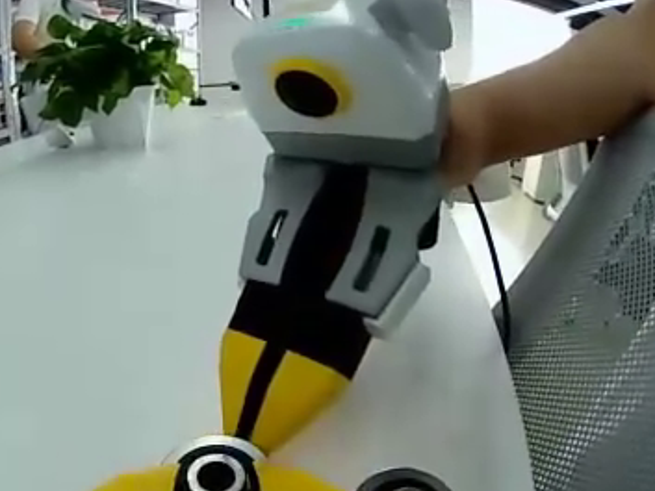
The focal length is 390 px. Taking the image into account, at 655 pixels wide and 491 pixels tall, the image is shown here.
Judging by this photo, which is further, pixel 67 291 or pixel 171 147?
pixel 171 147

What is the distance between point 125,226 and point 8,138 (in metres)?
2.395

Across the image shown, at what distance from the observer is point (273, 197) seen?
170mm

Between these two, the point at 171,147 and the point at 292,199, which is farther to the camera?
the point at 171,147

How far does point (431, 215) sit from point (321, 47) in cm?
7.1

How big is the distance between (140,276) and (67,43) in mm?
668

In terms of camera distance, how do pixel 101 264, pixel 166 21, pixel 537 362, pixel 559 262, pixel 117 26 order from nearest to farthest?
pixel 537 362 < pixel 559 262 < pixel 101 264 < pixel 117 26 < pixel 166 21

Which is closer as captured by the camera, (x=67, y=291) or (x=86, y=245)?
(x=67, y=291)

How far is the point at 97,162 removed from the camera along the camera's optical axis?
59.2 centimetres

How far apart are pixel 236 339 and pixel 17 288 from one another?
0.205m

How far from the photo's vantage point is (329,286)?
146 millimetres

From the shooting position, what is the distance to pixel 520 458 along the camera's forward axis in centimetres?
15.3

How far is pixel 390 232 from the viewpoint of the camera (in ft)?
0.474

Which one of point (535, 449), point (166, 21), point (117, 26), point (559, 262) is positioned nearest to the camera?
point (535, 449)

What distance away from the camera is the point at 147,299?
0.763ft

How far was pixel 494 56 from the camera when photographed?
16.476ft

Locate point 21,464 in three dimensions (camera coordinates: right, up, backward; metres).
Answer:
(-0.122, -0.090, -0.105)

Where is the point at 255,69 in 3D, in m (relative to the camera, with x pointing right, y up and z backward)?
(-0.022, 0.060, -0.123)

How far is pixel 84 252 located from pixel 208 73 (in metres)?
5.595

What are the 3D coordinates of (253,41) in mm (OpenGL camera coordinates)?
(-21, 69, -118)

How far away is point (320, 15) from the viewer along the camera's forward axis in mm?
110

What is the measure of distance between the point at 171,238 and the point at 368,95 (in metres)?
0.256

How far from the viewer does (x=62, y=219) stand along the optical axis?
34.8 cm
